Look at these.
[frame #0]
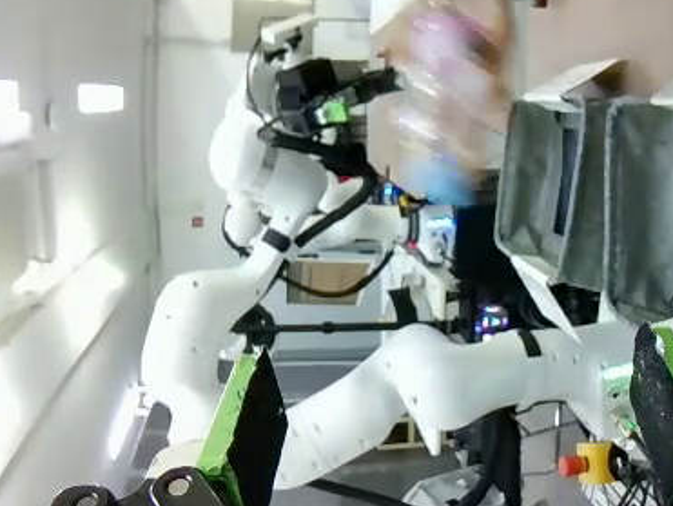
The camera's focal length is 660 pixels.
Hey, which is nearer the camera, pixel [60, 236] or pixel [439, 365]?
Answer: Of pixel [60, 236] and pixel [439, 365], the camera is closer to pixel [439, 365].
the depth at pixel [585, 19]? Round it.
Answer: The camera is separated from pixel [585, 19] by 3 ft.
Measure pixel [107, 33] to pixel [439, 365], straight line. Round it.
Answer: Pixel [439, 365] lies at a distance from pixel [107, 33] of about 13 ft.
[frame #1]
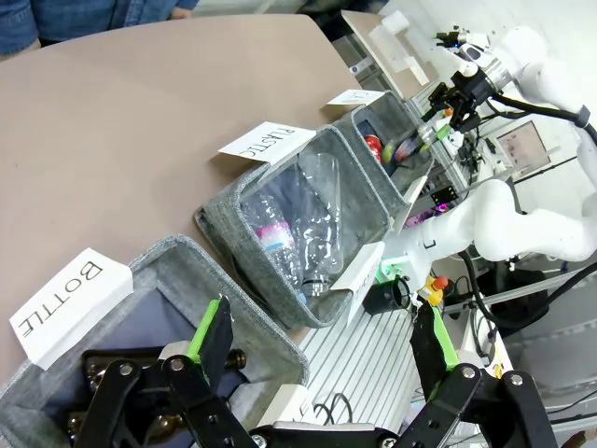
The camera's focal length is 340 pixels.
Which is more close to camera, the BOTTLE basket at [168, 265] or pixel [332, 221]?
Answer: When the BOTTLE basket at [168, 265] and pixel [332, 221] are compared by distance to the camera, the closer is the BOTTLE basket at [168, 265].
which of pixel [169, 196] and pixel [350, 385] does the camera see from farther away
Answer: Of the two, pixel [169, 196] and pixel [350, 385], the farther is pixel [350, 385].
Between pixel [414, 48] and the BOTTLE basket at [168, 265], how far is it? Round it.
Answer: The BOTTLE basket at [168, 265] and pixel [414, 48] sit about 8 ft from each other.
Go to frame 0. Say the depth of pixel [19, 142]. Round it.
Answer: The distance from the camera to pixel [19, 142] is 9 ft.
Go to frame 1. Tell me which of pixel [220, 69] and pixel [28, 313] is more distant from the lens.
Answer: Given pixel [220, 69] and pixel [28, 313], the farther one from the lens is pixel [220, 69].
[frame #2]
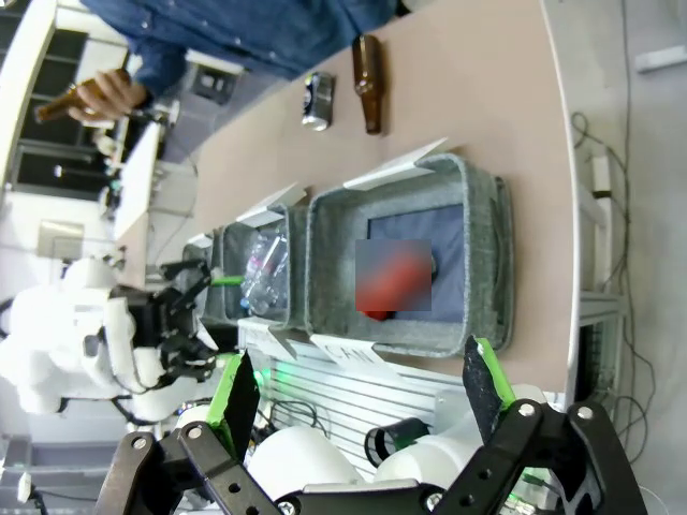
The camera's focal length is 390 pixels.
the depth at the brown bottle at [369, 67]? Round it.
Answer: The brown bottle at [369, 67] appears at a camera distance of 2 ft.
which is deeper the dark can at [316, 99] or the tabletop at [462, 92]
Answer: Seen from the camera, of the dark can at [316, 99] and the tabletop at [462, 92] the further one is the dark can.
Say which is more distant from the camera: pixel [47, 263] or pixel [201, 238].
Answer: Comparing pixel [201, 238] and pixel [47, 263], the more distant object is pixel [47, 263].
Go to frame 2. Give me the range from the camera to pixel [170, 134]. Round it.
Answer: The depth of pixel [170, 134] is 15 ft.
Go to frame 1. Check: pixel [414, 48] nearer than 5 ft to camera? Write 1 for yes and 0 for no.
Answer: 0
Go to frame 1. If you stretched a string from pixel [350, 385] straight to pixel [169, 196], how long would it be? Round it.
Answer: Measured in 3D, the distance from pixel [350, 385] to pixel [169, 196] is 2 ft.
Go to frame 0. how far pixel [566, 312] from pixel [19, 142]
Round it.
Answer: From pixel [566, 312] to pixel [19, 142] it is 9 ft.
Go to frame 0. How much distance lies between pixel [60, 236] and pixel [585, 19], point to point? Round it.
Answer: From pixel [60, 236] to pixel [585, 19] it is 10 ft.
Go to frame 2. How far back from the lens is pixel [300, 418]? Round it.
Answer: The z-distance from the camera to pixel [300, 418] is 3 ft.
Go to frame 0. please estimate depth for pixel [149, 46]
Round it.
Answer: Pixel [149, 46] lies at roughly 17 ft from the camera.
